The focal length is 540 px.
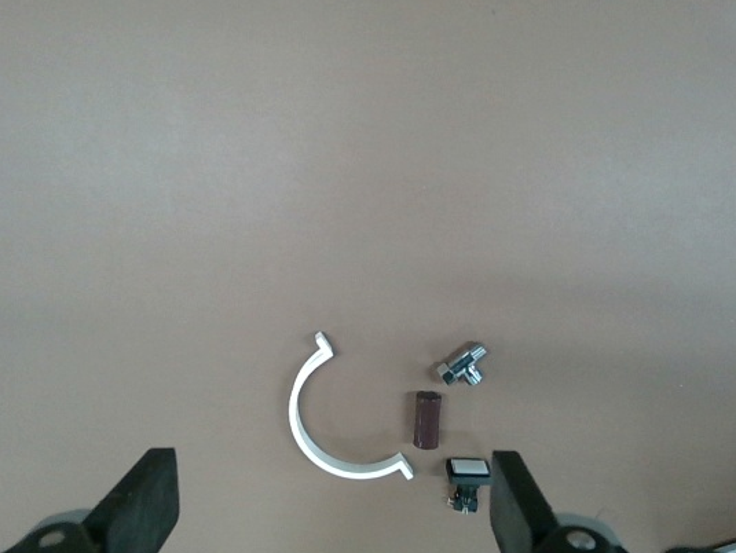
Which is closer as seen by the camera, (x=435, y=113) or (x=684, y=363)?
(x=435, y=113)

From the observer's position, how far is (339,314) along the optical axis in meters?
0.614

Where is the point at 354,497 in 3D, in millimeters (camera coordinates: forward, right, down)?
(640, -17, 266)

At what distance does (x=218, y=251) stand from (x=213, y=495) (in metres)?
0.294

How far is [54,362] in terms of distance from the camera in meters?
0.611

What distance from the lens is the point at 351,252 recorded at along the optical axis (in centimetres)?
60.6

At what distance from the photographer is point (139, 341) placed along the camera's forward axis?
0.612 meters

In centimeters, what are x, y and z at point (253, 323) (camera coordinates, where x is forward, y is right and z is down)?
(61.3, -13.1, 5.5)

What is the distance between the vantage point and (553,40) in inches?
23.04

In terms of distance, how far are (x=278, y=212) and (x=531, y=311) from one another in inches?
12.30

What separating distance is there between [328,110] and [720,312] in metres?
0.515

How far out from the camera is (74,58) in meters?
0.573

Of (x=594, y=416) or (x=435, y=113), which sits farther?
(x=594, y=416)

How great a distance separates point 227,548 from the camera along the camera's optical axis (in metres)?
0.643

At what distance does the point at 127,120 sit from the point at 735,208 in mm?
696

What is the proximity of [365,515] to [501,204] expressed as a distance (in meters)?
0.404

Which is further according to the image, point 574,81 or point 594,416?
point 594,416

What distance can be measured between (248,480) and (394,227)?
34.7 centimetres

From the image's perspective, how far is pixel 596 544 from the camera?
10.2 cm

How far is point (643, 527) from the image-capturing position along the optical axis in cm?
65.5

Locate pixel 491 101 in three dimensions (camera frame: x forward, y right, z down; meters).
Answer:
(0.591, 0.137, -0.194)
